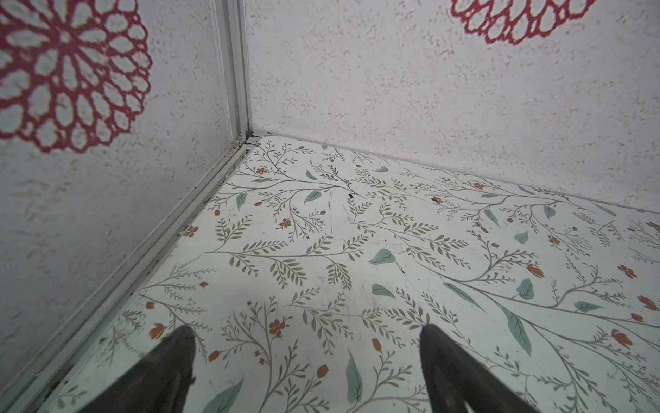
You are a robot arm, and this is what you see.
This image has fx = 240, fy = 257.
> Tell which is farther away: the spot at (501, 339) or the spot at (575, 303).
spot at (575, 303)
> Which has the lower depth value, the spot at (462, 225) or the spot at (72, 227)?
spot at (72, 227)
> Check which of the spot at (70, 141) and the spot at (479, 178) is farther from the camera.
spot at (479, 178)
> What distance is there between the spot at (72, 227) and the spot at (501, 339)? Give it in centimetres. Leave out the unit.
40.8
